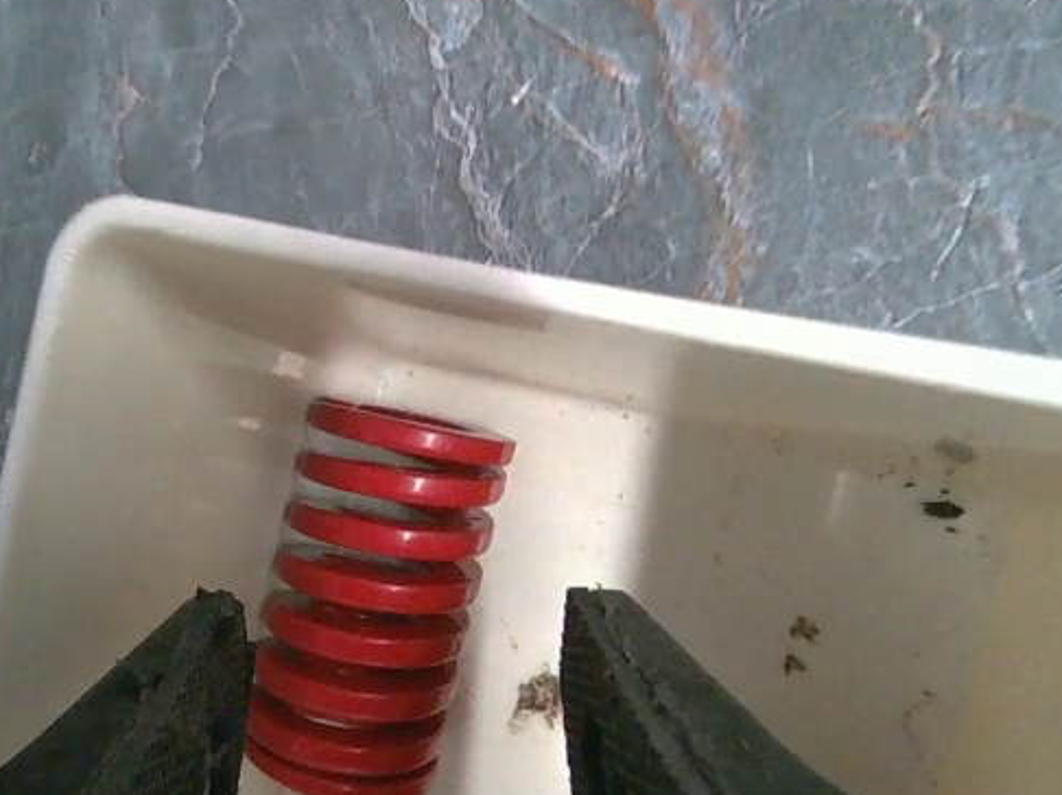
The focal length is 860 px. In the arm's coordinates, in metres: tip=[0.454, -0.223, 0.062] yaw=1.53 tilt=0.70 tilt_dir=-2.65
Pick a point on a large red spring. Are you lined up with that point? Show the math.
Large red spring: at (379, 599)
Where the gripper would land, going straight down: (495, 639)
Offset right in the image ≈ -0.009 m
Offset up in the image ≈ 0.008 m
Image right, in the arm's axes = (cos(yaw), sin(yaw)) = (cos(1.53), sin(1.53)) = (0.041, 0.999)
Image up, in the arm's axes = (-sin(yaw), cos(yaw)) = (-0.999, 0.041)
Move = offset right * image right + offset up * image up = -0.009 * (0.041, 0.999) + 0.008 * (-0.999, 0.041) = (-0.008, -0.009) m
Target = tip + move = (0.454, -0.223) + (-0.008, -0.009) = (0.446, -0.232) m
Distance to move = sqrt((-0.008)^2 + (-0.009)^2) = 0.012 m
Lined up (within 0.02 m)? 0.012 < 0.02, so yes
